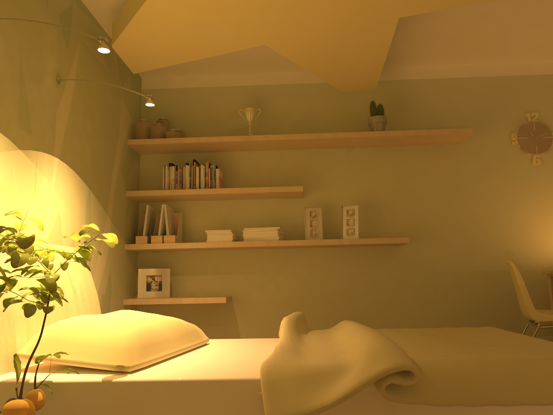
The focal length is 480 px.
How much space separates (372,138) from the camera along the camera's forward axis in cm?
362

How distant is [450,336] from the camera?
2165 mm

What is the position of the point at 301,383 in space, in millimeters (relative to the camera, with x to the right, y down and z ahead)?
(76, 546, 1483)

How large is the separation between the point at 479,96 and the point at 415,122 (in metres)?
0.57

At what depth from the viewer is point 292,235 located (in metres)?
3.80

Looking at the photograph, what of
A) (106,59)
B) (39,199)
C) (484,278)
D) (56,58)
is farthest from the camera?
(484,278)

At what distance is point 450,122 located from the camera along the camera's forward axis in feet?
12.7

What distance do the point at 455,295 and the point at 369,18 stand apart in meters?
2.16

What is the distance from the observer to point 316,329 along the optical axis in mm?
3688

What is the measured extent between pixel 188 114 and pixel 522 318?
10.1 ft

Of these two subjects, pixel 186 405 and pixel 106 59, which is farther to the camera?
pixel 106 59

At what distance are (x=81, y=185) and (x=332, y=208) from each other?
189 cm

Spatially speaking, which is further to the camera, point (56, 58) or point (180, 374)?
point (56, 58)

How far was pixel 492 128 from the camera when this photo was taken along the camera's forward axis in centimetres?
386

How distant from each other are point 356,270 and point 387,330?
4.30ft

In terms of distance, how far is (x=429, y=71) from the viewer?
3951 mm

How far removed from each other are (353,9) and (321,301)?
2.12 meters

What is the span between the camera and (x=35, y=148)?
2.35 meters

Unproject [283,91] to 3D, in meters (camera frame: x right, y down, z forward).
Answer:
(0.06, -0.97, 3.98)

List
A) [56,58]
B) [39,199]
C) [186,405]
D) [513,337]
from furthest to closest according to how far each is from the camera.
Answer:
[56,58]
[39,199]
[513,337]
[186,405]

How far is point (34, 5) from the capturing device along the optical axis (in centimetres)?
238

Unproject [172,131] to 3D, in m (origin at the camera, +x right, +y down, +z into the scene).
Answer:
(-0.80, -0.59, 3.68)
